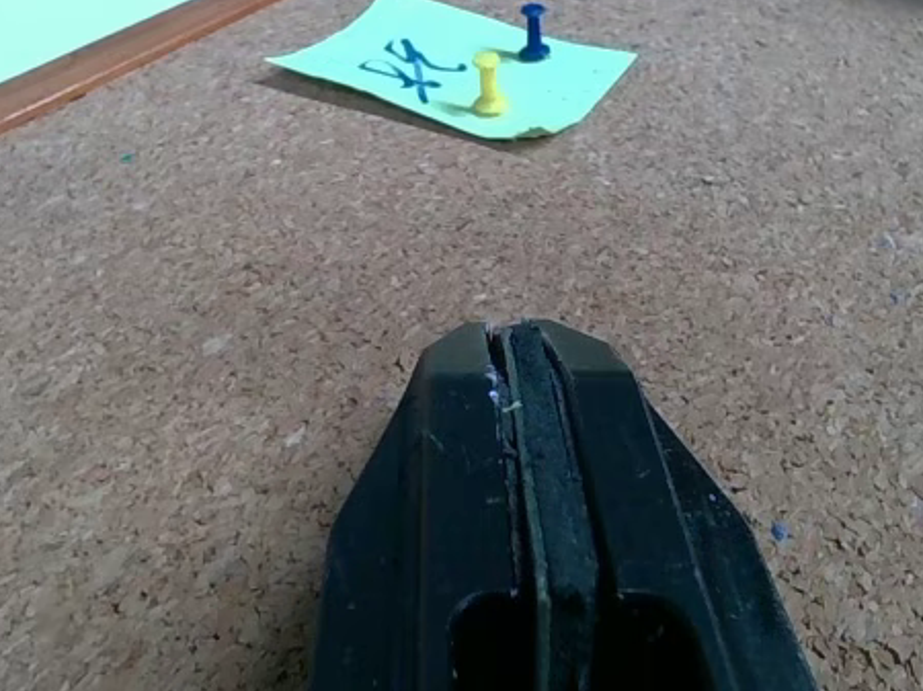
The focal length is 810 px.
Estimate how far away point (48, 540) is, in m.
0.106
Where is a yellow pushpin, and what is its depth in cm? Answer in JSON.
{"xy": [493, 105], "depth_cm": 18.1}
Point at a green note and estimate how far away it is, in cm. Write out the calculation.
Location: (405, 54)
Endpoints: (320, 41), (610, 87)
Size in the image = √((610 − 320)² + (87 − 41)²) = 294 px
Real size ≈ 7.7 cm
Distance from the camera = focal length × real size / size in the image = 810 × 7.7 / 294 = 21.2 cm
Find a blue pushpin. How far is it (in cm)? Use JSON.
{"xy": [534, 50], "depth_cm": 20.0}
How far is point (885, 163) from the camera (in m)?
0.163
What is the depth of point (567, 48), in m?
0.206
